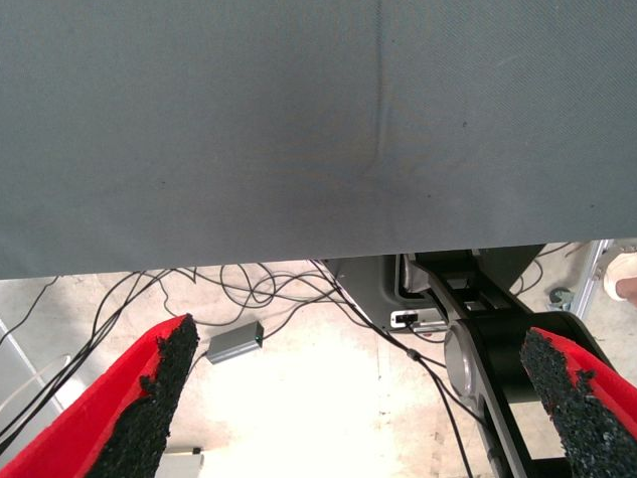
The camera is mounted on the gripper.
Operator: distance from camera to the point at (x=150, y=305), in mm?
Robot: About 1394 mm
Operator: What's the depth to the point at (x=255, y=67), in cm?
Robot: About 19.8 cm
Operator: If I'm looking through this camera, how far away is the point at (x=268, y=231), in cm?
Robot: About 24.8 cm
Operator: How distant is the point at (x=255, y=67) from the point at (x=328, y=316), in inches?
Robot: About 50.8 in
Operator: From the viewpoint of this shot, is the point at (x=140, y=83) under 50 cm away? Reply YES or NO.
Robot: YES
